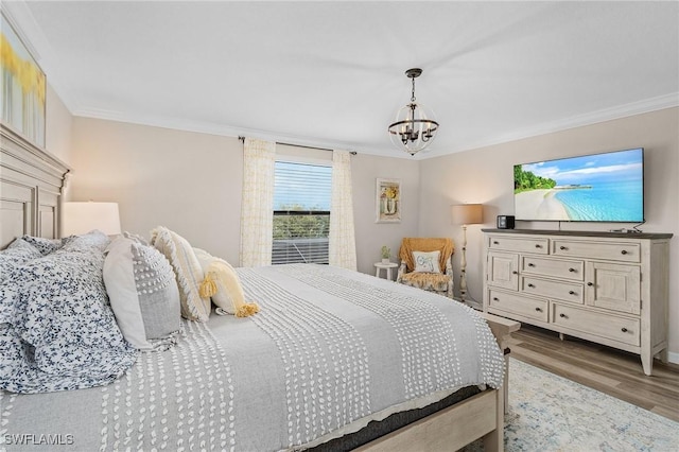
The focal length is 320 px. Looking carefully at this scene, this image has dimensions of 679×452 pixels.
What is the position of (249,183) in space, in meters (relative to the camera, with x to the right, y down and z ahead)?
(-1.19, -0.57, 4.26)

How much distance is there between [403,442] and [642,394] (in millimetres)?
2311

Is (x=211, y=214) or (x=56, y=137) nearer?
(x=56, y=137)

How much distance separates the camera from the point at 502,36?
2.07m

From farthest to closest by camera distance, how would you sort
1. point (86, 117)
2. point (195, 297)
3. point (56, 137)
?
1. point (86, 117)
2. point (56, 137)
3. point (195, 297)

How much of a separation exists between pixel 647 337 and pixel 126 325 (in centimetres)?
386

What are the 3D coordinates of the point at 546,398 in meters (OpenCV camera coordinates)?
(1.53, 1.27, 2.36)

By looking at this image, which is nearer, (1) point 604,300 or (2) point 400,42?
(2) point 400,42

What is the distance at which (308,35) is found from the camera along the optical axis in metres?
2.08

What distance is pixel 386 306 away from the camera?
1733 millimetres

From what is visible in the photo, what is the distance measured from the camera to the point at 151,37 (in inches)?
84.1

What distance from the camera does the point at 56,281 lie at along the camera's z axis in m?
0.97

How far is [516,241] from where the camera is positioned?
3.81 meters

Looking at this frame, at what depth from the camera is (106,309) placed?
1.08 meters

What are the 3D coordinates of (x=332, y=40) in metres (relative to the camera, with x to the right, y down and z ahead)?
(-0.05, -1.24, 2.13)

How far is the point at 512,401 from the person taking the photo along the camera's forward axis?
232 centimetres

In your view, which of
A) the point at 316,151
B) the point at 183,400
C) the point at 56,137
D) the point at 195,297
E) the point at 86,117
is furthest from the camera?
the point at 316,151

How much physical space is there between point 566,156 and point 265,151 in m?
3.71

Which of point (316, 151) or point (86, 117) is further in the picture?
point (316, 151)

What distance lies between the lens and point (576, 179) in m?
3.54

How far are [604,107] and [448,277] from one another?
2583 mm

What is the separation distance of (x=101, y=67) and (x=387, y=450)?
329cm

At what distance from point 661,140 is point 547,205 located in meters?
1.12
